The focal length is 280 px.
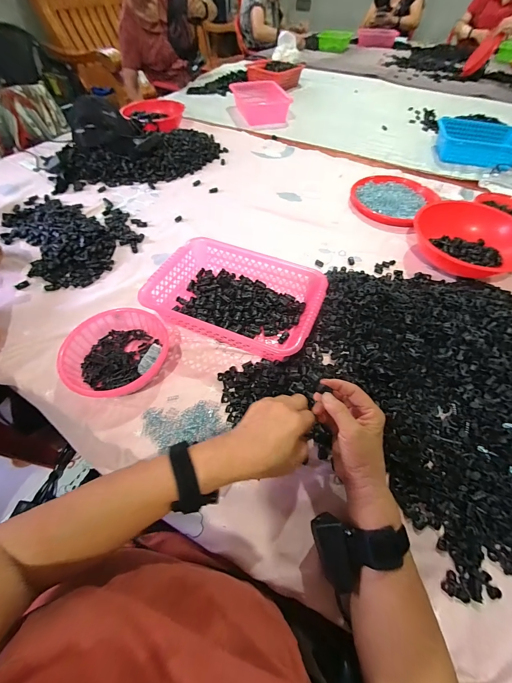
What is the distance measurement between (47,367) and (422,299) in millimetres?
681

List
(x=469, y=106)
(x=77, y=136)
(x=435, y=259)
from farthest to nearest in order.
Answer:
1. (x=469, y=106)
2. (x=77, y=136)
3. (x=435, y=259)

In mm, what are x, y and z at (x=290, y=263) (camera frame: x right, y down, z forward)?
(68, -156, 557)

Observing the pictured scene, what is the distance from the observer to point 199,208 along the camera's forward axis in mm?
802

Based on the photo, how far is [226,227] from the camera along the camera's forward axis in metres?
0.768

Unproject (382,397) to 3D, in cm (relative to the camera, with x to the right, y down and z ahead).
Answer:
(19.9, 8.8, 43.6)

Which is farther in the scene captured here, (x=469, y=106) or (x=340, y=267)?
(x=469, y=106)

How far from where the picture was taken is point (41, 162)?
0.914 m

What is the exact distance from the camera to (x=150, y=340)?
51.9cm

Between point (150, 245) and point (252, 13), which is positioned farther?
point (252, 13)

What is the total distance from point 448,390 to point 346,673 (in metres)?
0.385

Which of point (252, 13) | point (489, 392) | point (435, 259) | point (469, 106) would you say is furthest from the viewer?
point (252, 13)

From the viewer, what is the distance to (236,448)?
0.300 meters

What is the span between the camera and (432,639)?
0.264 meters

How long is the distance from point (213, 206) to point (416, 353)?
0.666 m

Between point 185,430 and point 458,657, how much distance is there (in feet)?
1.327

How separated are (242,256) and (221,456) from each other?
16.42 inches

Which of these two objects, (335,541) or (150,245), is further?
(150,245)

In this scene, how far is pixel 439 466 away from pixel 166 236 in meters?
0.748

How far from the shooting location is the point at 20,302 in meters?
0.575

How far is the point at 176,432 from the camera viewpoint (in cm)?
42.2

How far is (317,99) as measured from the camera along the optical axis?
4.431 ft

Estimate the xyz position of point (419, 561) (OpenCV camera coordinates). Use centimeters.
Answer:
(20.4, 27.4, 34.5)
